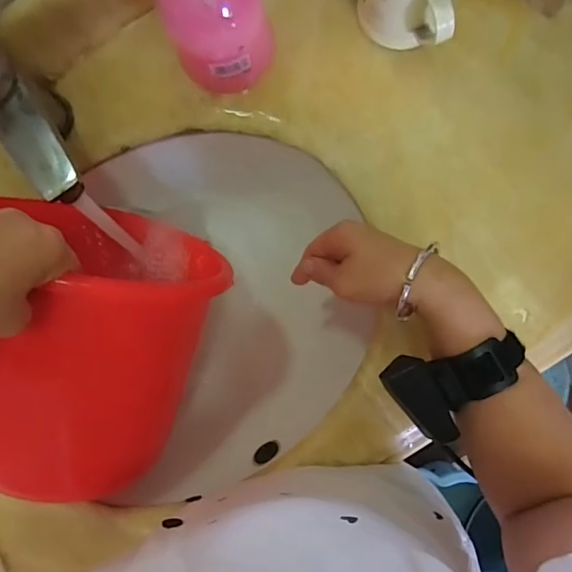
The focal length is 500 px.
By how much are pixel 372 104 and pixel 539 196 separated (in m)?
0.172

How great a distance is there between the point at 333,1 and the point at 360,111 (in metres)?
0.109

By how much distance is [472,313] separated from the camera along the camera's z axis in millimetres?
338

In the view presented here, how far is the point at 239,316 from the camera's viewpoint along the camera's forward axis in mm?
602

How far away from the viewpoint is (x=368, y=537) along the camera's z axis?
219 millimetres

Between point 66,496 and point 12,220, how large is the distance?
0.260 meters

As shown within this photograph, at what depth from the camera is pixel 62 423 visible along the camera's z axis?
0.403 metres

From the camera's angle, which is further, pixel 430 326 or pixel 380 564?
pixel 430 326

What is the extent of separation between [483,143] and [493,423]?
9.90 inches

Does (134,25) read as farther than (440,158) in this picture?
Yes

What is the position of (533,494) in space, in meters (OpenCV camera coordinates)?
(0.176, 0.149, 0.330)

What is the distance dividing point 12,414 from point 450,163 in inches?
16.46

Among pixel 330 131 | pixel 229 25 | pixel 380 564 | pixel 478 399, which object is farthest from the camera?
pixel 330 131

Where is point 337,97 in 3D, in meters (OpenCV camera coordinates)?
(0.048, -0.167, 0.466)

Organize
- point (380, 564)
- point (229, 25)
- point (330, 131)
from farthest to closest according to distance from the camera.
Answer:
point (330, 131)
point (229, 25)
point (380, 564)

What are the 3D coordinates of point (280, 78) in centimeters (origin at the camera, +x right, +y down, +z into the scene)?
(-0.3, -18.7, 47.9)

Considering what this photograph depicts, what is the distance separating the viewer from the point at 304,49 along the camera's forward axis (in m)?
0.480

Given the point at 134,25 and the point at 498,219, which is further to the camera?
the point at 134,25

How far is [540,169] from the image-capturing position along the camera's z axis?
0.450 metres

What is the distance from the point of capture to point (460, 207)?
450 millimetres

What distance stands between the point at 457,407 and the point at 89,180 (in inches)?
16.94

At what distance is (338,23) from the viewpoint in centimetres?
48.0

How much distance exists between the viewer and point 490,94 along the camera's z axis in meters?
0.452
